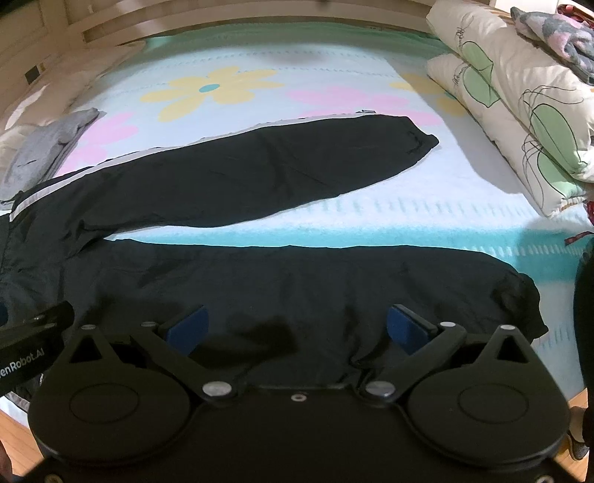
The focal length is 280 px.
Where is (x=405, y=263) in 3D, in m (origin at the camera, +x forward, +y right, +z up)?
(0.255, 0.098, -0.013)

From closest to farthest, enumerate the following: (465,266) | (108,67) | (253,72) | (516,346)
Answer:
(516,346)
(465,266)
(253,72)
(108,67)

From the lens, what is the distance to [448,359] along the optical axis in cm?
6.8

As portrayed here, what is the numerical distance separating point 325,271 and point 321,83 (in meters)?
0.426

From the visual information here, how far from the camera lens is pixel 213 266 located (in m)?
0.252

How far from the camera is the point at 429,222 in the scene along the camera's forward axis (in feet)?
0.964

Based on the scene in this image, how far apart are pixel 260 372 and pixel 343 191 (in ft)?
0.704

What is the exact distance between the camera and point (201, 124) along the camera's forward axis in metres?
0.397

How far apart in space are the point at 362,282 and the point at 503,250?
0.196 m

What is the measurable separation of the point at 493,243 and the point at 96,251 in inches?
18.28

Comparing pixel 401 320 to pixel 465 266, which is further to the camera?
pixel 465 266

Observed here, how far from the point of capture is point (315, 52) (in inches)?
23.79

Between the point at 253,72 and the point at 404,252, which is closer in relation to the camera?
the point at 404,252

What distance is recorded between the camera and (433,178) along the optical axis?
1.101ft

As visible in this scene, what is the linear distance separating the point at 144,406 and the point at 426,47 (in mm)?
1161

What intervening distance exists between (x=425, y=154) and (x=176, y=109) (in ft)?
1.439

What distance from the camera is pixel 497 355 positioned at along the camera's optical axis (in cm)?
6.4

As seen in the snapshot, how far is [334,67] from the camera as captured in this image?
1.768 feet

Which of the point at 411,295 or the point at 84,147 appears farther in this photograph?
the point at 84,147

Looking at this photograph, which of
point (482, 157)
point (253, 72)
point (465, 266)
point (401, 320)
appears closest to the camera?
point (401, 320)

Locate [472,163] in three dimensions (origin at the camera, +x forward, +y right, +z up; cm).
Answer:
(36.3, 26.6, 13.7)

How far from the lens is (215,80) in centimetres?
49.8

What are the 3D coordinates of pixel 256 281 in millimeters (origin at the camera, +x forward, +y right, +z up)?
(243, -42, -27)
